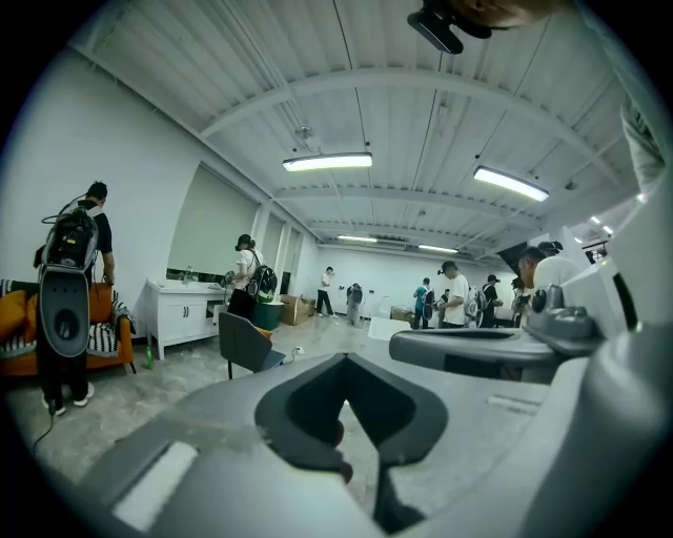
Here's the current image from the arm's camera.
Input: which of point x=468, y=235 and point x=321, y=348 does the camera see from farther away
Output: point x=468, y=235
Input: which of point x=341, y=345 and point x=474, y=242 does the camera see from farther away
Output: point x=474, y=242
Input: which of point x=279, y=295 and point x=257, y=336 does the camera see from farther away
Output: point x=279, y=295
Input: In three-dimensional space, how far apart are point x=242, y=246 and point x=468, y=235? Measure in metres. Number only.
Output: 4.91
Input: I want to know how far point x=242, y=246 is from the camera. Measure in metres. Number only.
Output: 1.71
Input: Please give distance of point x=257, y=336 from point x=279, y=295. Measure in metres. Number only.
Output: 2.87
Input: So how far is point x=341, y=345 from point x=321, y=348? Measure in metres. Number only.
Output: 0.43
